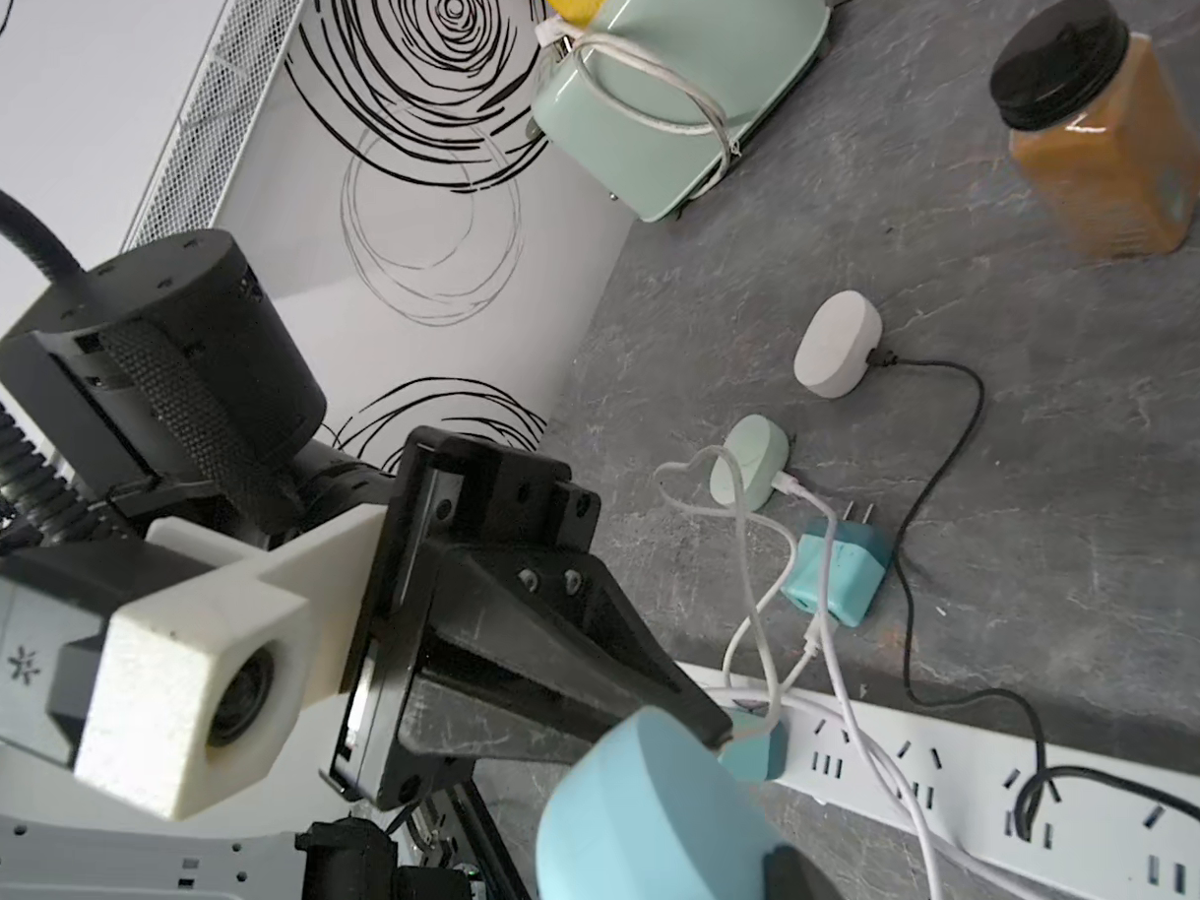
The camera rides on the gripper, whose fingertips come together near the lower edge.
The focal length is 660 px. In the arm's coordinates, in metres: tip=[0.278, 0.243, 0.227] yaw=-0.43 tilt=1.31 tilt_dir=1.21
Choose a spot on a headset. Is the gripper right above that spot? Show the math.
Headset: at (655, 895)
Where the gripper would land: (641, 856)
Offset right in the image: about 0.006 m
Offset up in the image: about -0.011 m
Image right, in the arm's axes = (cos(yaw), sin(yaw)) = (cos(-0.43), sin(-0.43)) = (0.909, -0.417)
Image up, in the arm's axes = (-sin(yaw), cos(yaw)) = (0.417, 0.909)
Move = offset right * image right + offset up * image up = 0.006 * (0.909, -0.417) + (-0.011) * (0.417, 0.909) = (0.001, -0.013) m
New position = tip + move = (0.278, 0.243) + (0.001, -0.013) = (0.279, 0.230) m
Distance to move = sqrt(0.001^2 + (-0.013)^2) = 0.013 m
Lined up (within 0.02 m)? 0.013 < 0.02, so yes
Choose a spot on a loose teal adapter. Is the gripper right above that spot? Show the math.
Loose teal adapter: at (856, 583)
Where the gripper would land: (641, 856)
Offset right in the image: about 0.064 m
Offset up in the image: about 0.182 m
Image right, in the arm's axes = (cos(yaw), sin(yaw)) = (cos(-0.43), sin(-0.43)) = (0.909, -0.417)
Image up, in the arm's axes = (-sin(yaw), cos(yaw)) = (0.417, 0.909)
Move = offset right * image right + offset up * image up = 0.064 * (0.909, -0.417) + 0.182 * (0.417, 0.909) = (0.134, 0.139) m
New position = tip + move = (0.278, 0.243) + (0.134, 0.139) = (0.412, 0.382) m
Distance to move = sqrt(0.134^2 + 0.139^2) = 0.193 m
Lined up (within 0.02 m)? 0.193 >= 0.02, so no
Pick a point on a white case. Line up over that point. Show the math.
White case: at (839, 358)
Where the gripper would land: (641, 856)
Offset right in the image: about 0.089 m
Offset up in the image: about 0.330 m
Image right, in the arm's axes = (cos(yaw), sin(yaw)) = (cos(-0.43), sin(-0.43)) = (0.909, -0.417)
Image up, in the arm's axes = (-sin(yaw), cos(yaw)) = (0.417, 0.909)
Move = offset right * image right + offset up * image up = 0.089 * (0.909, -0.417) + 0.330 * (0.417, 0.909) = (0.219, 0.263) m
New position = tip + move = (0.278, 0.243) + (0.219, 0.263) = (0.497, 0.506) m
Distance to move = sqrt(0.219^2 + 0.263^2) = 0.342 m
Lined up before the move (within 0.02 m)? 0.342 >= 0.02, so no
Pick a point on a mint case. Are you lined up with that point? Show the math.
Mint case: at (753, 455)
Where the gripper would land: (641, 856)
Offset right in the image: about 0.024 m
Offset up in the image: about 0.290 m
Image right, in the arm's axes = (cos(yaw), sin(yaw)) = (cos(-0.43), sin(-0.43)) = (0.909, -0.417)
Image up, in the arm's axes = (-sin(yaw), cos(yaw)) = (0.417, 0.909)
Move = offset right * image right + offset up * image up = 0.024 * (0.909, -0.417) + 0.290 * (0.417, 0.909) = (0.143, 0.254) m
New position = tip + move = (0.278, 0.243) + (0.143, 0.254) = (0.421, 0.497) m
Distance to move = sqrt(0.143^2 + 0.254^2) = 0.291 m
Lined up (within 0.02 m)? 0.291 >= 0.02, so no
